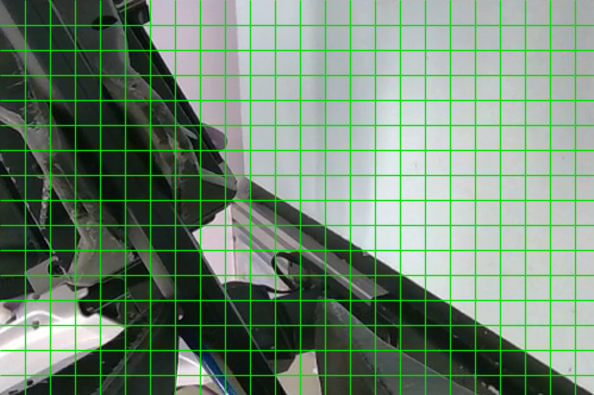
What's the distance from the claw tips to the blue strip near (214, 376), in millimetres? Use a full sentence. The gap between the jaw tips and the blue strip near (214, 376) is about 23 mm.
